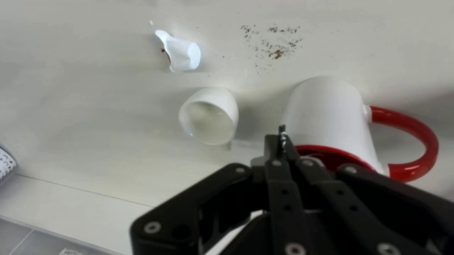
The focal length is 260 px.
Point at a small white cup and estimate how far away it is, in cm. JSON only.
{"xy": [227, 102], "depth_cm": 26.7}
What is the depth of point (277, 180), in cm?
10.6
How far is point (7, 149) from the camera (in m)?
0.600
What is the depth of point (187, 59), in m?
0.261
